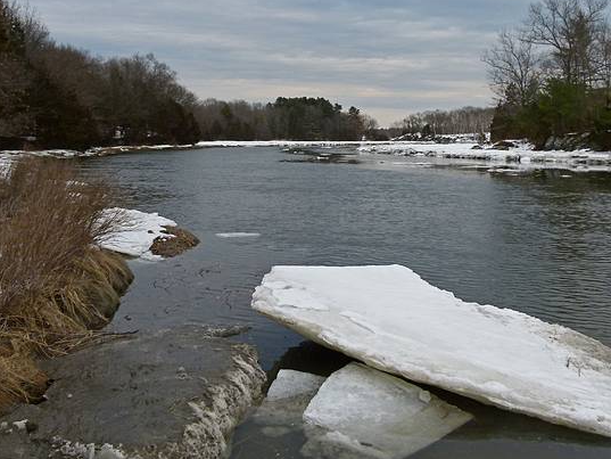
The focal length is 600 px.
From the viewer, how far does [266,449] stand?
5.31 metres

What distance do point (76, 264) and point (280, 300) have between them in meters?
3.72

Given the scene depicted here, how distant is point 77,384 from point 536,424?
427cm

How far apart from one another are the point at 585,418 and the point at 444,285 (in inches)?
217

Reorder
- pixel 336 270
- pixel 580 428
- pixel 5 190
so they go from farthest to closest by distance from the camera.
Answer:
pixel 5 190 > pixel 336 270 > pixel 580 428

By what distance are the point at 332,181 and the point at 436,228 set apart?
50.5 feet

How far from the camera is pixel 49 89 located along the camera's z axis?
57179 millimetres

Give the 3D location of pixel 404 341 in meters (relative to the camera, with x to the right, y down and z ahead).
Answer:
(1.08, 1.21, 6.58)

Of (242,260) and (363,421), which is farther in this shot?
(242,260)

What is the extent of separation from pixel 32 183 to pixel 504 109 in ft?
213

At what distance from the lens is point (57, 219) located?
815cm

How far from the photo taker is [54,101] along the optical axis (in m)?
57.1

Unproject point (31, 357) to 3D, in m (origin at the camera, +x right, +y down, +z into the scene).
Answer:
(-2.85, 1.32, 6.52)

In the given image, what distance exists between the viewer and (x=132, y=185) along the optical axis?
2950cm

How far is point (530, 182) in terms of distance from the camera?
28.5 meters

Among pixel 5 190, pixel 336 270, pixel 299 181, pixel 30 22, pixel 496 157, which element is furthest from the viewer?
pixel 30 22

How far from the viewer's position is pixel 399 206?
21145 mm

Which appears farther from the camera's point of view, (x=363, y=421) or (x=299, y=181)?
(x=299, y=181)

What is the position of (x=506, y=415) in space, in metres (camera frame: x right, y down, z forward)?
(1.91, 1.75, 5.70)

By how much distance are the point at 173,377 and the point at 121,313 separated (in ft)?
11.8

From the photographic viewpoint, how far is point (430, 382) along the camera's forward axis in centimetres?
579

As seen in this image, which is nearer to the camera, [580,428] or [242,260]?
[580,428]

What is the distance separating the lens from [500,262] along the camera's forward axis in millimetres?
12406
